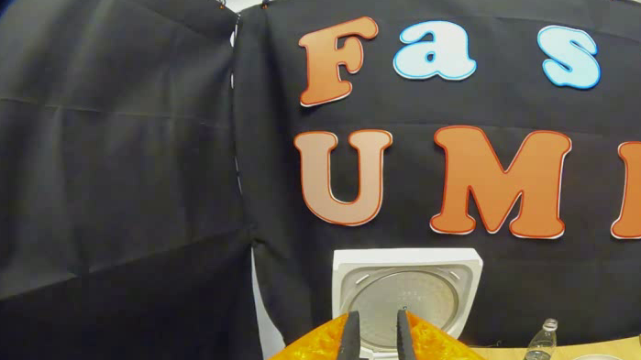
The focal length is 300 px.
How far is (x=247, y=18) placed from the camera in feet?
3.420

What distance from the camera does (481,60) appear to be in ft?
2.054

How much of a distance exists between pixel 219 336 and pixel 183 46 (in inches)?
42.89

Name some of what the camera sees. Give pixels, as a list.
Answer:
- water bottle (538, 351)

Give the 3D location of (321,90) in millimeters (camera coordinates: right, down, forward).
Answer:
(-5, -318, 878)

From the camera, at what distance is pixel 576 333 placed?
471 millimetres

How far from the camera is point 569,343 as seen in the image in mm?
476

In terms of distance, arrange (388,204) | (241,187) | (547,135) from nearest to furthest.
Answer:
(547,135) → (388,204) → (241,187)

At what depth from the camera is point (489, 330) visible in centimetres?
61.3

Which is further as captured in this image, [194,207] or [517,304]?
[194,207]

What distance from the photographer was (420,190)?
0.723 meters

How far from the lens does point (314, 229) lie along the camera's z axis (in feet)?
3.072

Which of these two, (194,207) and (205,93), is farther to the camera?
(205,93)

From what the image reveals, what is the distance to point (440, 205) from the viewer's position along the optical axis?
696 mm

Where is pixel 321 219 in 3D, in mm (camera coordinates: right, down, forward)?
(1, 140, 913)

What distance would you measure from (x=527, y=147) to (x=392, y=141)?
1.167 ft

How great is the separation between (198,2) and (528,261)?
1.427m

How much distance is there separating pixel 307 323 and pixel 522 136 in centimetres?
103.0
